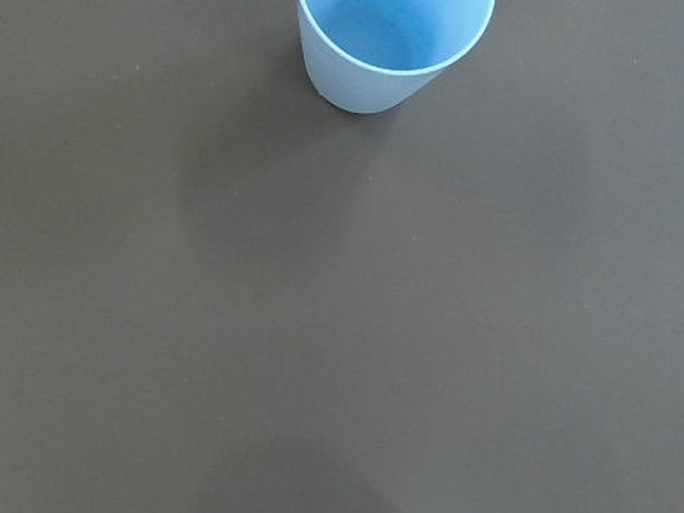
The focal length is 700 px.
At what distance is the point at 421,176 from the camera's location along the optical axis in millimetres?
341

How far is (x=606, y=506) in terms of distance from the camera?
13.27 inches

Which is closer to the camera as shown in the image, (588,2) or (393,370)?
(393,370)

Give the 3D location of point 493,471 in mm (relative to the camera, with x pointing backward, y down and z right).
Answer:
(-331, 102, 72)

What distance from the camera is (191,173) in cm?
32.5

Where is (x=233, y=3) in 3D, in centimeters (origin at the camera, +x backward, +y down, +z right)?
(-33.7, -12.1, -5.2)

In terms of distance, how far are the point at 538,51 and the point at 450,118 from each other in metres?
0.060

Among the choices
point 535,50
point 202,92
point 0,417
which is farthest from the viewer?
point 535,50

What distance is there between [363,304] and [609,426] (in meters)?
0.136

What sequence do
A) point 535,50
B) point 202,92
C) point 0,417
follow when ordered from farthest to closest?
1. point 535,50
2. point 202,92
3. point 0,417

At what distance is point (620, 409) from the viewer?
0.343m

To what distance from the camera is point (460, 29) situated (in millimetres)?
290

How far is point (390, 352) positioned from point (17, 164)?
0.189 meters

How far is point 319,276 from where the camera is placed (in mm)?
329

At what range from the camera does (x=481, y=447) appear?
0.331m

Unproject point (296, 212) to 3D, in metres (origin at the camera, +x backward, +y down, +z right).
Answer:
(-0.330, -0.021, -0.021)

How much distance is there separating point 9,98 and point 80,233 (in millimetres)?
69

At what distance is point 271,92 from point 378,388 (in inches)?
5.88

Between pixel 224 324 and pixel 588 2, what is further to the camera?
pixel 588 2

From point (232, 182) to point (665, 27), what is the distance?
0.242 meters

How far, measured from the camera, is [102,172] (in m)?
0.320

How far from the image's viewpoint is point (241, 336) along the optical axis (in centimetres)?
32.1

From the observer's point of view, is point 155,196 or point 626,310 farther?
point 626,310
